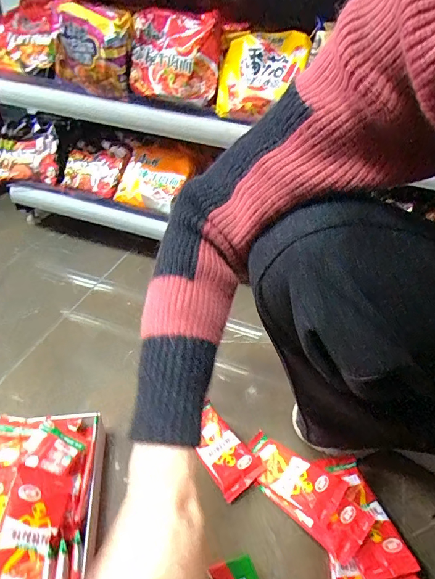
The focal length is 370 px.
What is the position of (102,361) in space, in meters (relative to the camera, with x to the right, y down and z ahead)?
(-0.206, 0.129, 0.671)

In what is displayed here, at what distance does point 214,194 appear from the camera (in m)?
0.298

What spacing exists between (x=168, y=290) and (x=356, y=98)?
0.185m

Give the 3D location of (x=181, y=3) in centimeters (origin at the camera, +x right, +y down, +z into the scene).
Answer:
(-6.5, -51.5, 67.0)

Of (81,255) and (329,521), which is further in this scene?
(81,255)

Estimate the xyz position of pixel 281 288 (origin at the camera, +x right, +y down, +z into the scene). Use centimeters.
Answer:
(4.6, -0.1, 26.7)

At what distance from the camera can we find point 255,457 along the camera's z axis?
0.501m

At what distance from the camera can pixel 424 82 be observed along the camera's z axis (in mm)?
189

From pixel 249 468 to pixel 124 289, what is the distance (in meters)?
0.497

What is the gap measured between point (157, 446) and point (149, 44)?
588 mm

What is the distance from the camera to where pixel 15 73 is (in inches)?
27.26

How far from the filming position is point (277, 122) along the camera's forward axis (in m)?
0.256

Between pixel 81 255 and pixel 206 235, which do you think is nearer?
pixel 206 235

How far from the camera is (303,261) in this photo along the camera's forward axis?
0.253m

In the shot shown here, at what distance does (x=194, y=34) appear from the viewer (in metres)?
0.544

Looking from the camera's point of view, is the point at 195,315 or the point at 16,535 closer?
the point at 195,315

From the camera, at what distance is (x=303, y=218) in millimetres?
260

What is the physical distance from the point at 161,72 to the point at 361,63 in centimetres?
45.6

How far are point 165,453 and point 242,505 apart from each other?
0.906 feet

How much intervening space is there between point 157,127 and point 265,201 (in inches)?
17.12

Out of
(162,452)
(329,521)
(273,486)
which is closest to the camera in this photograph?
(162,452)

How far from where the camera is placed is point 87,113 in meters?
0.677

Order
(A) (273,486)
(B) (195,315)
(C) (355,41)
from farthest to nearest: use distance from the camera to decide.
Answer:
(A) (273,486), (B) (195,315), (C) (355,41)
